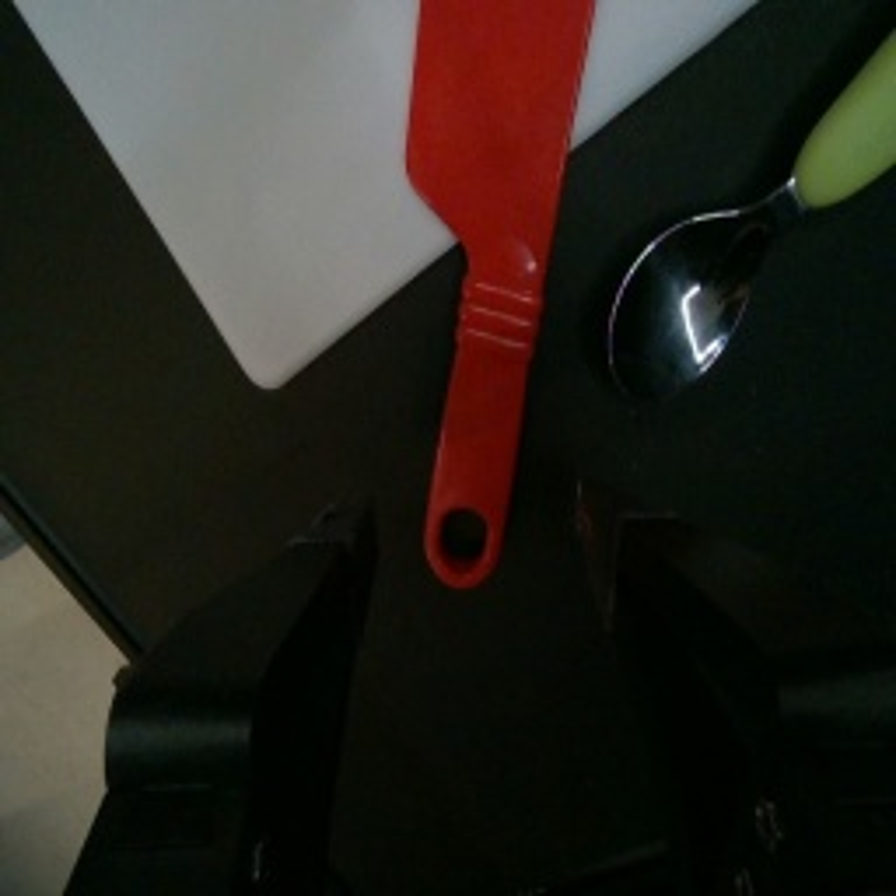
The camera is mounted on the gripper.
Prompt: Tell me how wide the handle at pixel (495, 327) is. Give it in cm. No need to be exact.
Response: Around 2 cm.

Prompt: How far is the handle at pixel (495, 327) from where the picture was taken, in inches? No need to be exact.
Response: Around 6 in.

